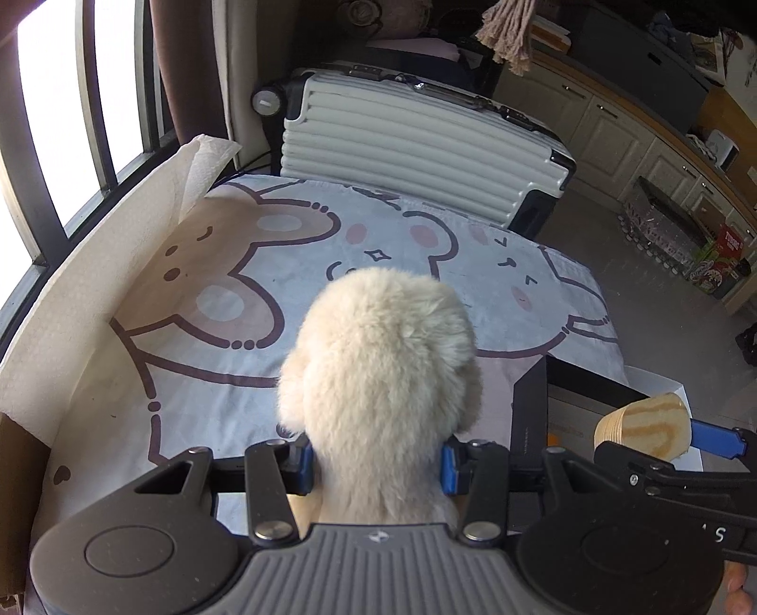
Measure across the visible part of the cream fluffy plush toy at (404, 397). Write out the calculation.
True size ~ 7.4 cm
Endpoints: (279, 404), (480, 393)
Size in pixels = sqrt((480 - 279)**2 + (404 - 393)**2) = 201 px
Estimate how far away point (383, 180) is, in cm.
55.4
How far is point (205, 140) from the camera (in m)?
0.372
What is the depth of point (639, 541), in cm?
4.7
